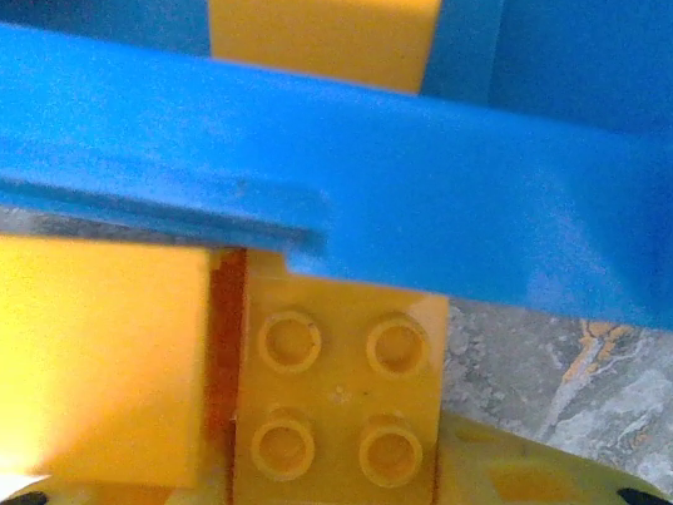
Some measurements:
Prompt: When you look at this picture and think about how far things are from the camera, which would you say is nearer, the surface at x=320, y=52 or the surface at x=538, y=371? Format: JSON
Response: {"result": "surface at x=320, y=52"}

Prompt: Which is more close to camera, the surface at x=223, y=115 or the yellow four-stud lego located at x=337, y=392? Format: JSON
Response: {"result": "surface at x=223, y=115"}

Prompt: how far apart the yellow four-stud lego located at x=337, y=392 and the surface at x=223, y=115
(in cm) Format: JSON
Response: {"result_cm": 4.9}

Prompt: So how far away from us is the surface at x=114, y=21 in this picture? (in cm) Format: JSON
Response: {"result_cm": 8.8}

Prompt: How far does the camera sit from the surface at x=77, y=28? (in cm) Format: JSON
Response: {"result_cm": 8.8}

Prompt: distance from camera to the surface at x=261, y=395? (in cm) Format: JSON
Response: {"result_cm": 7.4}

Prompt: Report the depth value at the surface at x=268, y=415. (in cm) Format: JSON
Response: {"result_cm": 7.4}

